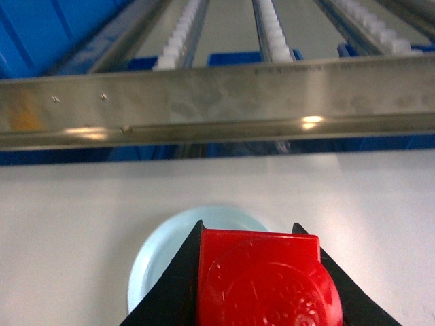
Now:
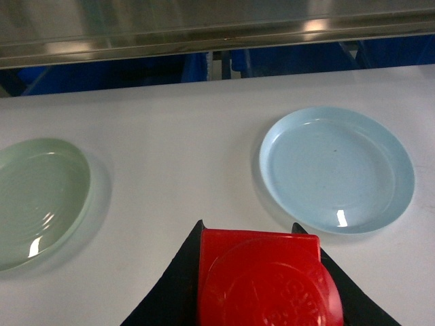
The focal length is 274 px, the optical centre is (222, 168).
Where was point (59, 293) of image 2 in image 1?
out of view
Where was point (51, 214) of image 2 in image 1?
out of view
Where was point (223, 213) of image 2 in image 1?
[89, 310]
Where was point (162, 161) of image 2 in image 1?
[50, 242]
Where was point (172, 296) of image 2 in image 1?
on the gripper
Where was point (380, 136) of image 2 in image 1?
hidden
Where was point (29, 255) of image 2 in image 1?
out of view
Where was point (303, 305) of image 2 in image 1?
on the gripper
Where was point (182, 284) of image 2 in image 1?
on the gripper
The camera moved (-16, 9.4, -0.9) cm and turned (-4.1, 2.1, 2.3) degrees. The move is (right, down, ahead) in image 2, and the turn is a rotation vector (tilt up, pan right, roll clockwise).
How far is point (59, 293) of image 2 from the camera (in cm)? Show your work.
Same point in image 1: out of view, so can't triangulate
Depth by eye: about 29.0 cm
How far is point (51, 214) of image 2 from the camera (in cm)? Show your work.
Same point in image 1: out of view, so can't triangulate
Depth by eye: about 33.6 cm
